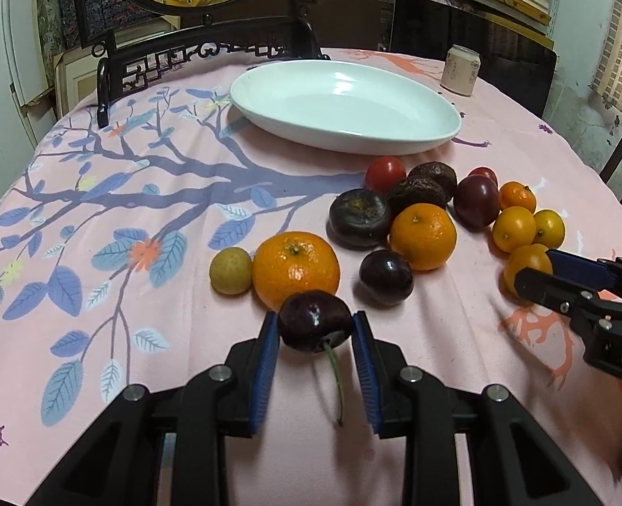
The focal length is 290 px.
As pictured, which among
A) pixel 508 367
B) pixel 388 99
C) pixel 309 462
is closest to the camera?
pixel 309 462

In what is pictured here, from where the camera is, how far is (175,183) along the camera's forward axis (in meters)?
0.214

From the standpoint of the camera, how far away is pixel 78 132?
0.290 meters

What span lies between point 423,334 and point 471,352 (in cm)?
3.1

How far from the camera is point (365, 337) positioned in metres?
0.102

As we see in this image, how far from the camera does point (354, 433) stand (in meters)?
0.114

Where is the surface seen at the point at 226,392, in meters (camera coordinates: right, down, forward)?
(-0.024, 0.039, 0.073)

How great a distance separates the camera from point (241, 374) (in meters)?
0.081

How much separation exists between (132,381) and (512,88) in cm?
214.5

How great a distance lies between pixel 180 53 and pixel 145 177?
0.292 meters

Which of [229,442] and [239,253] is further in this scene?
[239,253]

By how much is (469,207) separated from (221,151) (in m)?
0.213

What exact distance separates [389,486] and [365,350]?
0.240ft

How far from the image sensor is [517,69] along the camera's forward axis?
122.4 centimetres

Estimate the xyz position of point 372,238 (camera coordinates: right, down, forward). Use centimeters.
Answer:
(3.7, -0.9, 17.4)

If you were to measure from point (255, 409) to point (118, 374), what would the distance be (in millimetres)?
101

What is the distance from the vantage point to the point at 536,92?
1122mm

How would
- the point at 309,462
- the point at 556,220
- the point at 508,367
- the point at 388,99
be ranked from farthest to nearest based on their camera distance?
the point at 388,99
the point at 556,220
the point at 508,367
the point at 309,462

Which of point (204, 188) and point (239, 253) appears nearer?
point (239, 253)

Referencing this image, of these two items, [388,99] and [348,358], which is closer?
[348,358]

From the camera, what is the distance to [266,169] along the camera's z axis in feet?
0.751

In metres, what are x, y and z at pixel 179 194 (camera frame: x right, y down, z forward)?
(-0.102, -0.044, 0.206)

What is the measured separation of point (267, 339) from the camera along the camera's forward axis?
9.9cm
